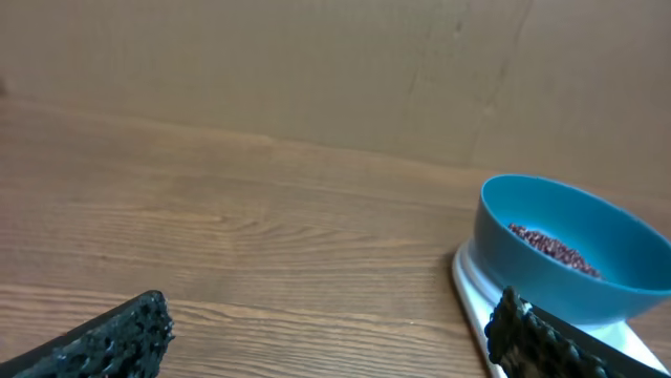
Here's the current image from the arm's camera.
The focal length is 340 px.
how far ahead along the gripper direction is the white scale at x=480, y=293 About 17.2 centimetres
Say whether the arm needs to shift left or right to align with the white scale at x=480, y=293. Right
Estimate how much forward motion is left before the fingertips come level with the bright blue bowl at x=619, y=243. About 21.1 centimetres
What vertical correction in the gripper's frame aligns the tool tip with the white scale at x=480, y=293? 15.5 centimetres down
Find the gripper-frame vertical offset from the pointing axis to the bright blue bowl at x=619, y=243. 12.5 centimetres down
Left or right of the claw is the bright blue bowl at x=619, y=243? Right
